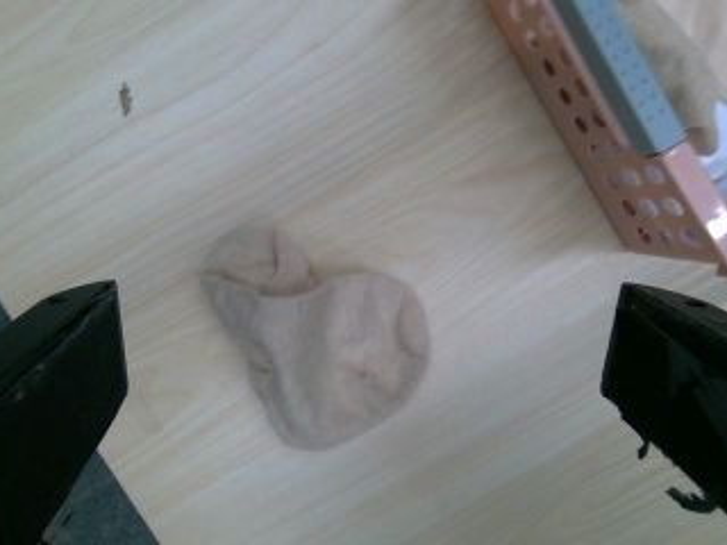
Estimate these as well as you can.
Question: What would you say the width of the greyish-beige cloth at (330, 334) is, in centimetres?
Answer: 8.7 cm

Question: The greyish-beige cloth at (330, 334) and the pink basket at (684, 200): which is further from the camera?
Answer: The greyish-beige cloth

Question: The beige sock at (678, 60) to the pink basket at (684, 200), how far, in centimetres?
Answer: 6.6 cm

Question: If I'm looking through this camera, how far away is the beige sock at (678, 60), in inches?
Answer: 7.7 in

